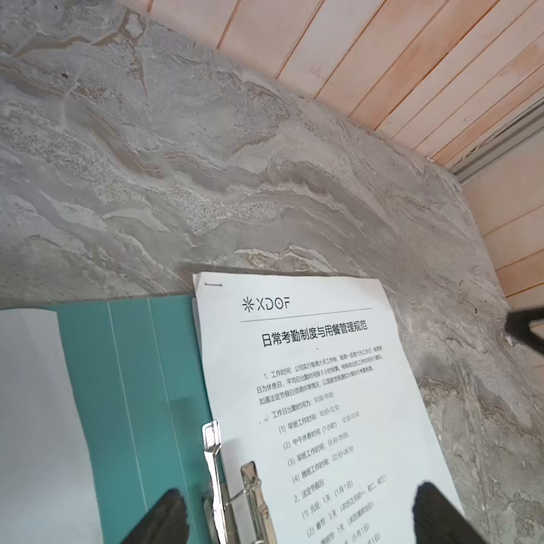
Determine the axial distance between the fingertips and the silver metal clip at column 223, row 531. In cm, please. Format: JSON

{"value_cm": 4.8}

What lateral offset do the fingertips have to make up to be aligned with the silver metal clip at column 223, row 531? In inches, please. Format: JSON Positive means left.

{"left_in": 1.5}

